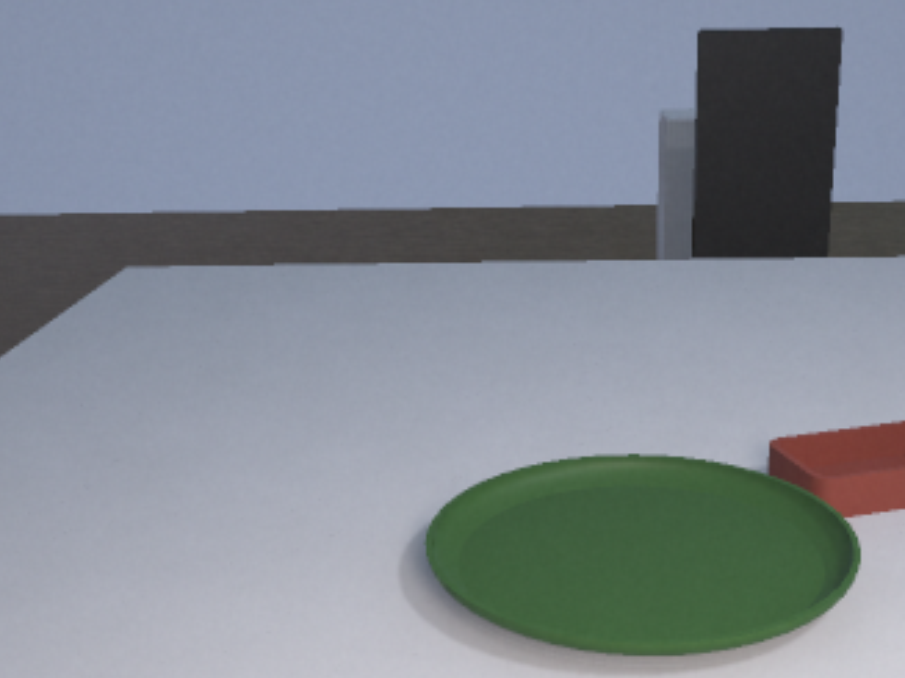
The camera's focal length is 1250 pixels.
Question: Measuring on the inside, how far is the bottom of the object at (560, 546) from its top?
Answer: roughly 14 millimetres

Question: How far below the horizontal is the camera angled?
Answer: roughly 16°

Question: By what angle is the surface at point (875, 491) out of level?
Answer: roughly 90°

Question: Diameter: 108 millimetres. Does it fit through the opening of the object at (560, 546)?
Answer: yes

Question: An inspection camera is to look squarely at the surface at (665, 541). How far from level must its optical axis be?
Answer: roughly 90°

